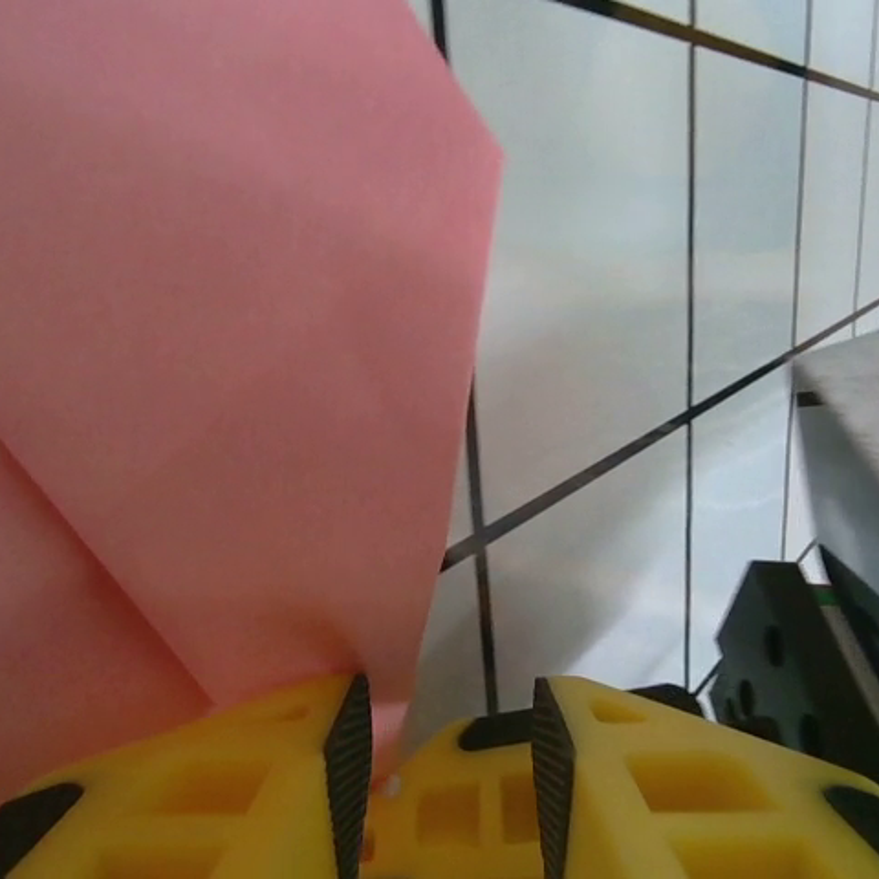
1. how far away is the thin salmon-pink paper sheet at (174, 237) from the camera in this shot
The z-distance from the camera to the thin salmon-pink paper sheet is 8.4 cm.
2. In the wrist-mounted camera's picture, how far above or below the tool's aim does the thin salmon-pink paper sheet appear?
For the arm to point straight at the thin salmon-pink paper sheet, its up/down shift in the gripper's own frame is 5.6 cm up.
3. Tell me which way, left or right, the TCP should go for the thin salmon-pink paper sheet.
Horizontally, the thin salmon-pink paper sheet is offset from the gripper to the left.
